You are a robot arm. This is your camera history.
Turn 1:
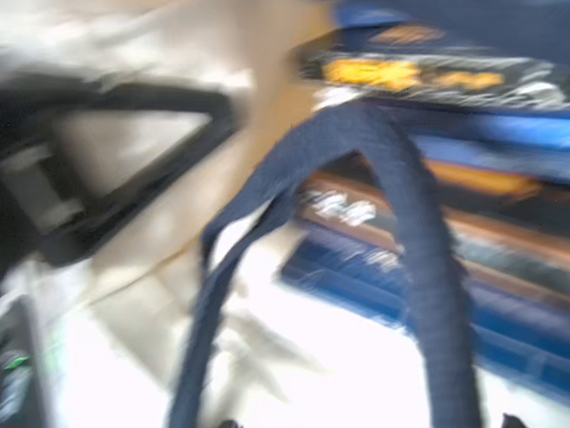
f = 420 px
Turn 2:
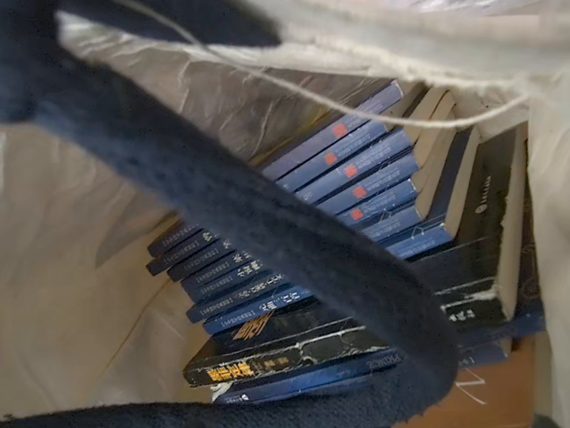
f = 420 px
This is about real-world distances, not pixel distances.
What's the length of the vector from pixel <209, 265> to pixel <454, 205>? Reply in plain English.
My estimate is 14.8 centimeters.
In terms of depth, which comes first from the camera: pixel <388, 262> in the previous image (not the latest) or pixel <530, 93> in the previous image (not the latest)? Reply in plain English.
Pixel <530, 93> in the previous image (not the latest) is closest.
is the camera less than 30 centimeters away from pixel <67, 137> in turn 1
yes
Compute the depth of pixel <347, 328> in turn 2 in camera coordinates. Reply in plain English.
About 19.5 centimeters from the camera.
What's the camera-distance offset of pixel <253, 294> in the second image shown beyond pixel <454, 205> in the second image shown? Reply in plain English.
6.6 centimeters, approximately.
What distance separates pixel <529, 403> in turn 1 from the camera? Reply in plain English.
Estimated at 15.7 centimeters.
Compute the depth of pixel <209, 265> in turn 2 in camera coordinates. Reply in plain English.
I'd say 26.6 centimeters.
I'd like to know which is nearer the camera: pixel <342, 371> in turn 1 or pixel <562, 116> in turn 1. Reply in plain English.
Pixel <562, 116> in turn 1 sits closer.
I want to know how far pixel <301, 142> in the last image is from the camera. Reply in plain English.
The camera is 21.4 centimeters from pixel <301, 142> in the last image.
